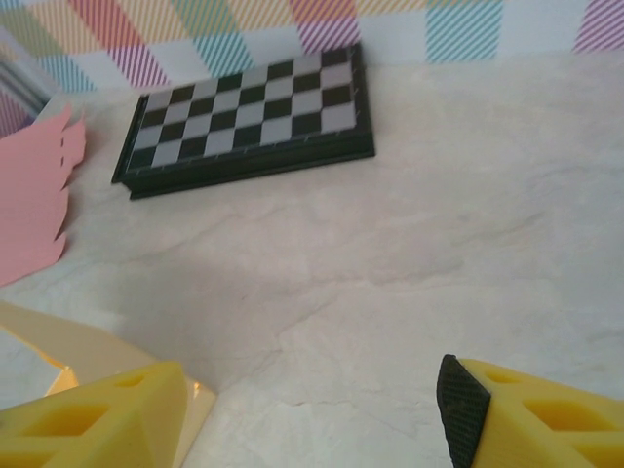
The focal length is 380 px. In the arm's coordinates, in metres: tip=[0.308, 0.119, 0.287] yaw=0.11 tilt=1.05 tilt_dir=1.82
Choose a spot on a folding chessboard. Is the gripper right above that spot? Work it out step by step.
Folding chessboard: pixel (293, 114)
Where the gripper would land: (392, 451)
Error right in the image ≈ -0.074 m
Error up in the image ≈ 0.378 m
Image right, in the arm's axes = (cos(yaw), sin(yaw)) = (cos(0.11), sin(0.11)) = (0.994, 0.110)
Image up, in the arm's axes = (-sin(yaw), cos(yaw)) = (-0.110, 0.994)
Move = error right × image right + error up × image up = -0.074 × (0.994, 0.110) + 0.378 × (-0.110, 0.994) = (-0.115, 0.368) m
Goal = tip + move = (0.308, 0.119) + (-0.115, 0.368) = (0.193, 0.487) m
Length of the move = √((-0.115)² + 0.368²) = 0.386 m
Lined up (within 0.02 m)? 0.386 ≥ 0.02, so no
